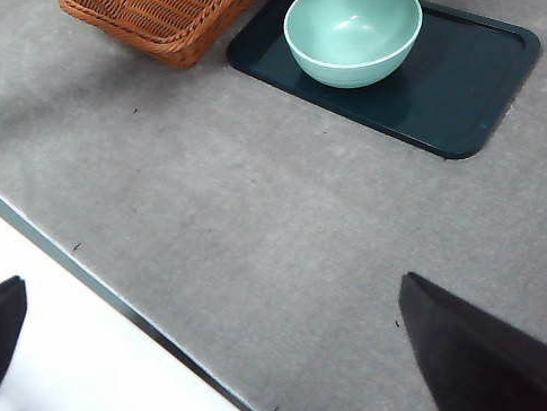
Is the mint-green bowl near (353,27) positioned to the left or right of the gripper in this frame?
right
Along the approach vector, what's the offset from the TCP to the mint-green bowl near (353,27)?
approximately 16.7in
